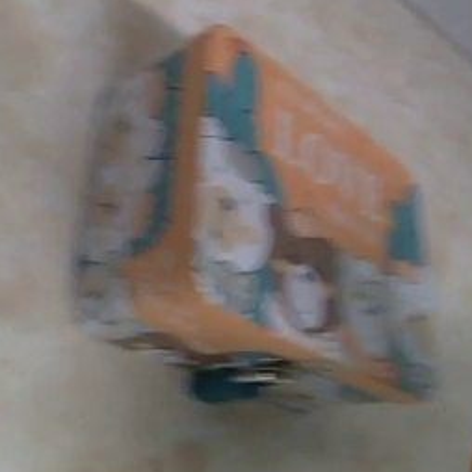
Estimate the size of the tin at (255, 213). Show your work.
Physical size ≈ 15.7 cm
Opposite edges: (255, 47), (255, 398)
Size in the image = 398 - 47 = 351 px
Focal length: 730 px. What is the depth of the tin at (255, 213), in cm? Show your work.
Depth = focal length * physical size / size in the image = 730 * 15.7 / 351 = 32.7 cm
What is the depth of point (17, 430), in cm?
26.8
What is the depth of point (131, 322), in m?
0.286
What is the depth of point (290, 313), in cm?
28.5
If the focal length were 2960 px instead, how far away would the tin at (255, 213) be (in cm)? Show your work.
Depth = focal length * physical size / size in the image = 2960 * 15.7 / 351 = 132.4 cm
